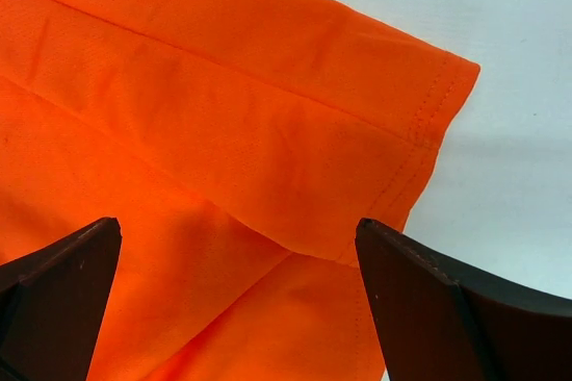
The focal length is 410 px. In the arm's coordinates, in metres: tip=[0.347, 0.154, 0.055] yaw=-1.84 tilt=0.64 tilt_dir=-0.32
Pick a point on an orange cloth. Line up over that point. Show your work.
Orange cloth: at (99, 72)
Going straight down, the gripper lands at: (233, 187)
Error right in the picture: about -0.063 m
Error up in the picture: about 0.057 m
Picture right, in the arm's axes = (cos(yaw), sin(yaw)) = (cos(-1.84), sin(-1.84)) = (-0.266, -0.964)
Picture up, in the arm's axes = (-sin(yaw), cos(yaw)) = (0.964, -0.266)
Move = error right * picture right + error up * picture up = -0.063 * (-0.266, -0.964) + 0.057 * (0.964, -0.266) = (0.072, 0.046) m
Target = tip + move = (0.347, 0.154) + (0.072, 0.046) = (0.419, 0.200) m
Distance to move = sqrt(0.072^2 + 0.046^2) = 0.085 m
Lined up before the move (within 0.02 m)? 0.085 >= 0.02, so no
